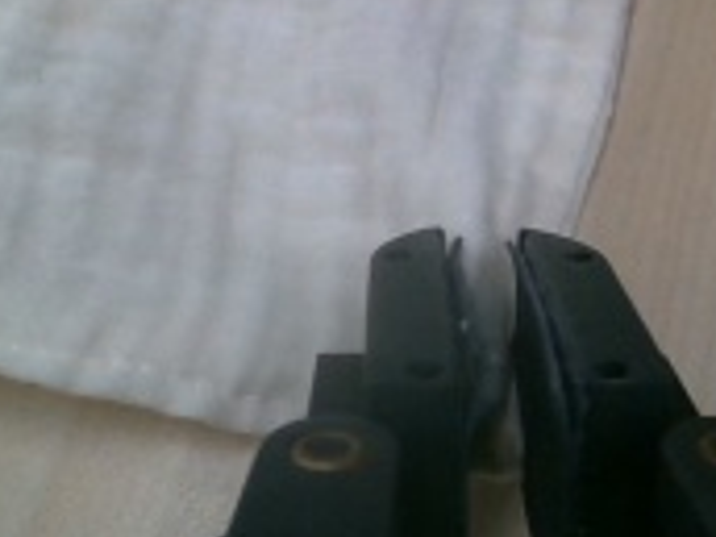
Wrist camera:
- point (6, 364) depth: 11.0 centimeters
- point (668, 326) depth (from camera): 11.8 centimeters
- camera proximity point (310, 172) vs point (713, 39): Point (310, 172)
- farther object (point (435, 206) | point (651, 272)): Point (651, 272)
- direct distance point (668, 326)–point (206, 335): 6.1 centimeters
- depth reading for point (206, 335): 9.7 centimeters
